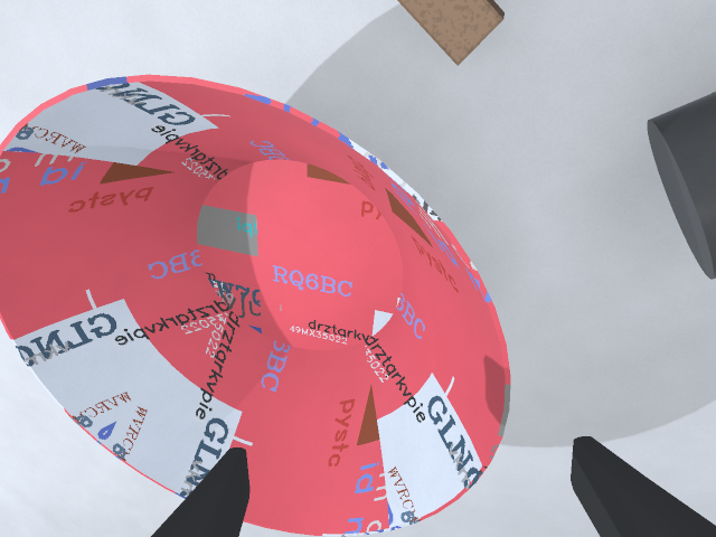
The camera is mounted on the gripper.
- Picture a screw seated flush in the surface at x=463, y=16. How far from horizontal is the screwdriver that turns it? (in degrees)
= 90
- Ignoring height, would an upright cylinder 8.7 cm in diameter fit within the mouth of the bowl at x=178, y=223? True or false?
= True
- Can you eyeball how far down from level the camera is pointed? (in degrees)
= 55
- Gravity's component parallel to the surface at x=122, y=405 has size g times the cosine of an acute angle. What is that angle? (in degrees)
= 30
